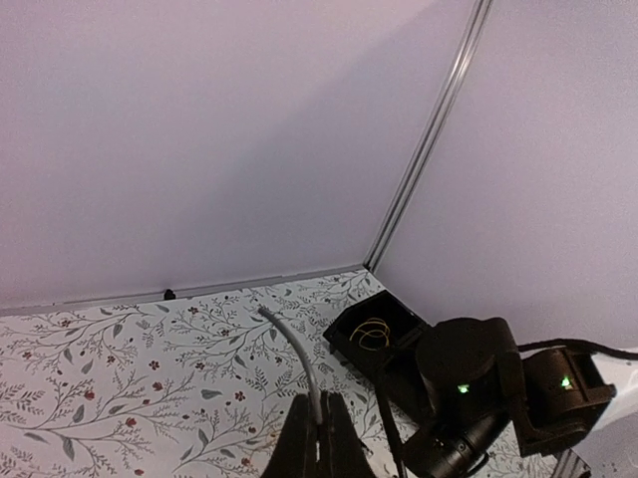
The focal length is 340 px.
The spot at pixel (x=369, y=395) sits 55.2 centimeters from the camera.
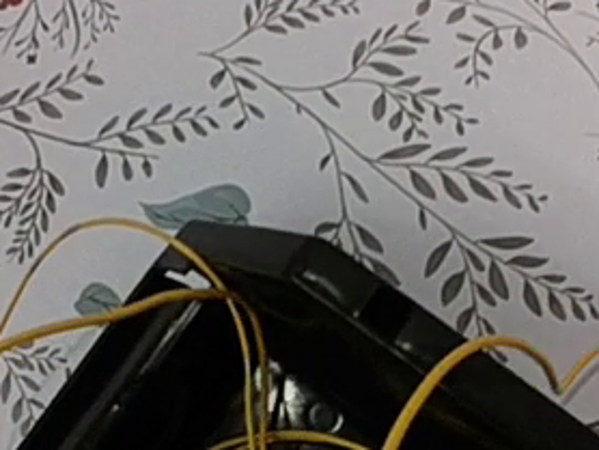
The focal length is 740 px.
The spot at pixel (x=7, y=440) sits 18.7 centimeters from the camera.
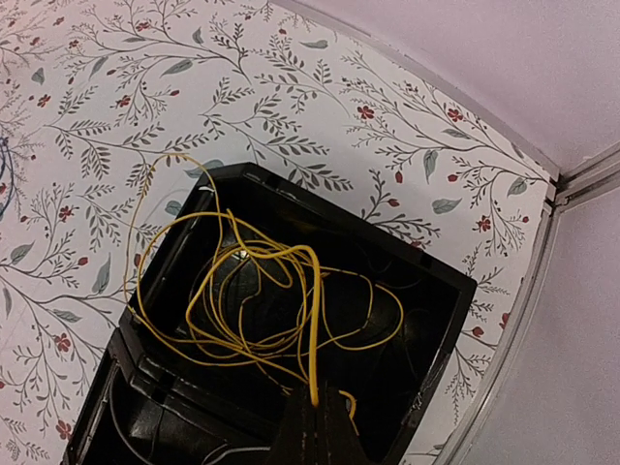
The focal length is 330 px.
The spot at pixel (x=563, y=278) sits 27.0 centimeters from the camera.
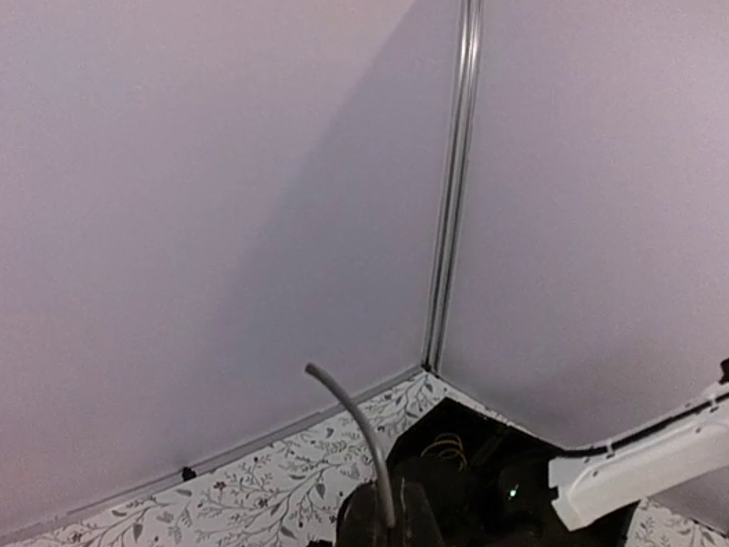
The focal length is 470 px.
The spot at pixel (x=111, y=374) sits 56.0 centimeters from the camera.
